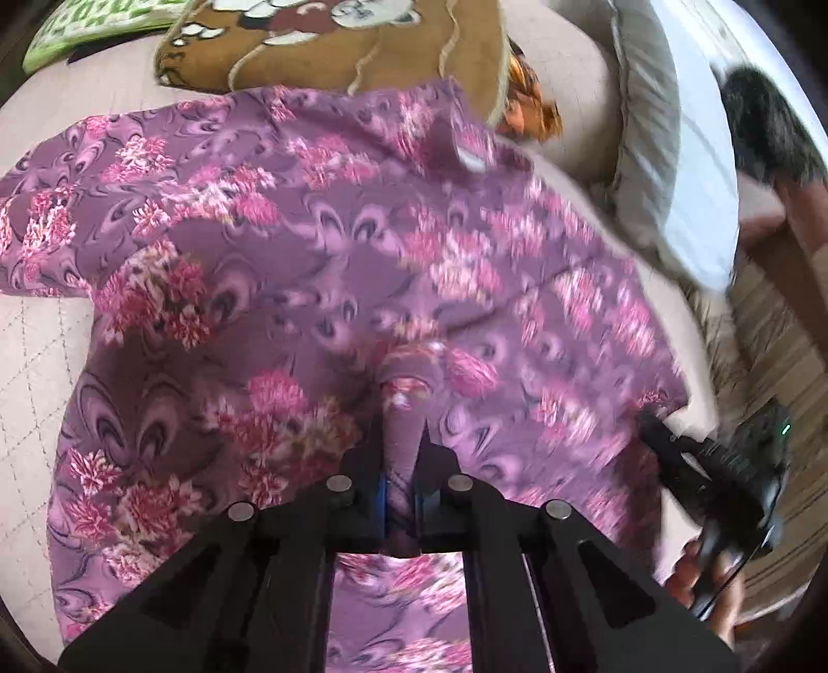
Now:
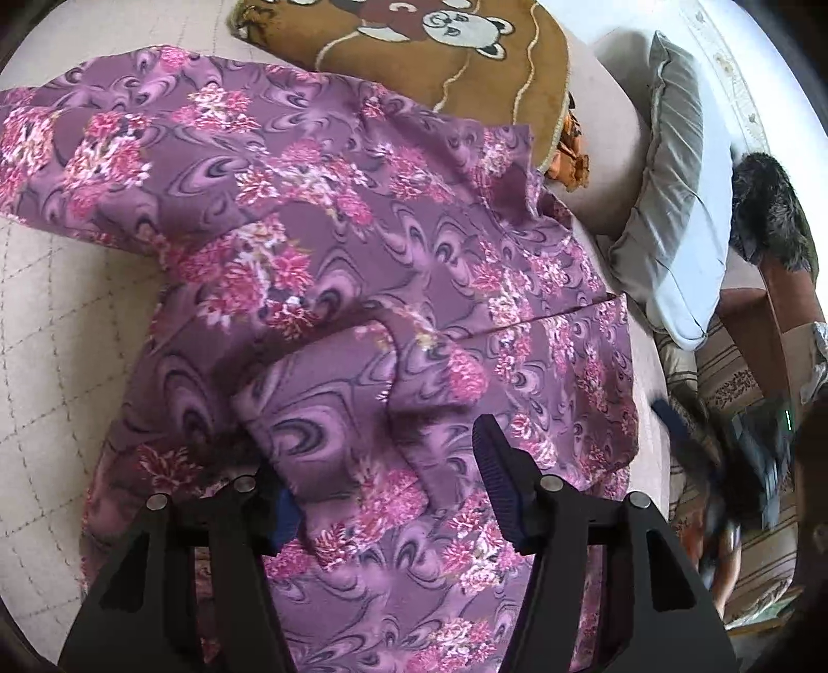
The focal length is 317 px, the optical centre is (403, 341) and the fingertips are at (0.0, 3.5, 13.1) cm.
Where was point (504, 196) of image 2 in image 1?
[436, 155]
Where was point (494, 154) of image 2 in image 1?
[414, 114]
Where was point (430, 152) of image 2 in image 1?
[349, 134]
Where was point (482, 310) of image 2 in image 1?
[422, 282]
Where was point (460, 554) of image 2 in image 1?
[416, 568]
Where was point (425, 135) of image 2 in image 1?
[336, 119]
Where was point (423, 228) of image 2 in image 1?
[336, 211]
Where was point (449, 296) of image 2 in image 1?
[376, 273]
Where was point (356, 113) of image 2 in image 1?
[267, 119]
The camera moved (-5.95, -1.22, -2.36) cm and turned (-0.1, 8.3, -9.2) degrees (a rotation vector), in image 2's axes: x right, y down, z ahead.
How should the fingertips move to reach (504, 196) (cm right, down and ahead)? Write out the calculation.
In image 1: (436, 155)
Lens distortion: large, but it has little effect on this depth
With the camera's turn undone = (436, 155) rotated by (0.1, -8.3, 9.2) degrees = (419, 160)
Disparity in x = 419 - 504 = -85 px
Pixels from centre = 419 - 403 = 16 px
Depth = (focal length × move right - pixels from centre × move ahead) / disparity = (317 × (-5.95) - 16 × (-2.36)) / (-85) = (-1886.15 - (-37.76)) / (-85) = -1848.39 / (-85) = 21.7 cm
Right of the camera ≈ 7.8 cm
Down from the camera ≈ -11.1 cm
Offset = (right, down, depth) - fingertips = (7.8, -11.1, 21.7) - (0.0, 3.5, 13.1) = (7.8, -14.6, 8.6) cm
Between the fingers? no
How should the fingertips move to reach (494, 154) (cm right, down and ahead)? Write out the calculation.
In image 1: (414, 114)
Lens distortion: too large to triangulate
Estimated depth ≈ 19.9 cm
Right of the camera ≈ 6.8 cm
Down from the camera ≈ -14.0 cm
Offset = (right, down, depth) - fingertips = (6.8, -14.0, 19.9) - (0.0, 3.5, 13.1) = (6.8, -17.5, 6.8) cm
Between the fingers? no
